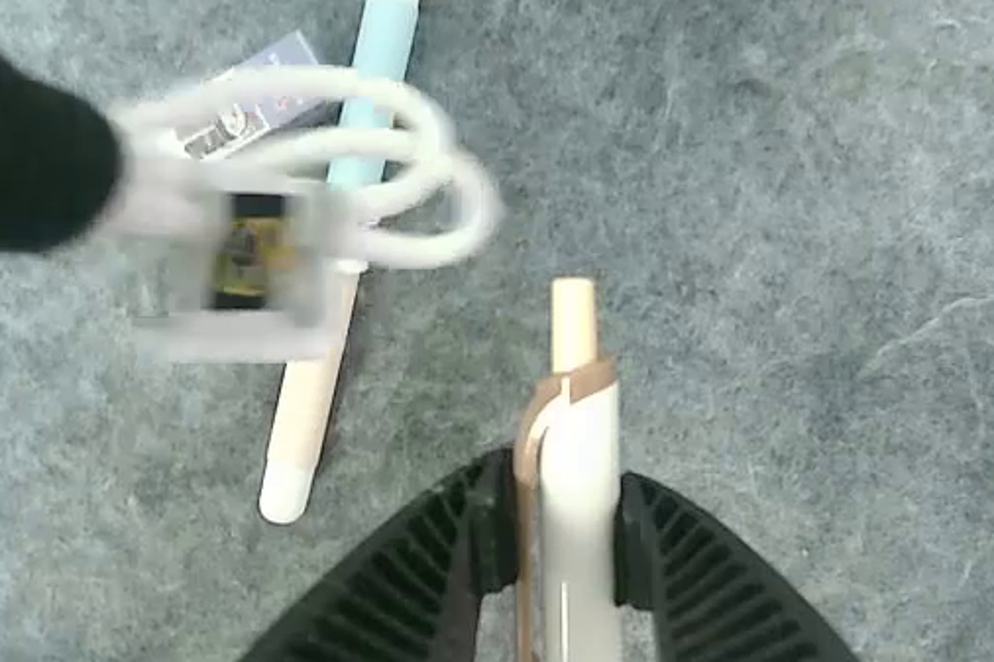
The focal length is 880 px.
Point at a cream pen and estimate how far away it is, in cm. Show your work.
Position in the image: (572, 547)
Edges: (520, 548), (612, 547)
Size in the image = sqrt((612 - 520)^2 + (548 - 547)^2) = 92 px
True size ≈ 1.3 cm
Depth = focal length * true size / size in the image = 880 * 1.3 / 92 = 12.4 cm
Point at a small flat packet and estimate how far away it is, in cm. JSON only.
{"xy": [279, 107], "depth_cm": 21.5}
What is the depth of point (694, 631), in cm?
10.0
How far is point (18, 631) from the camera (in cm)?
22.4
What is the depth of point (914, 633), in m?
0.234
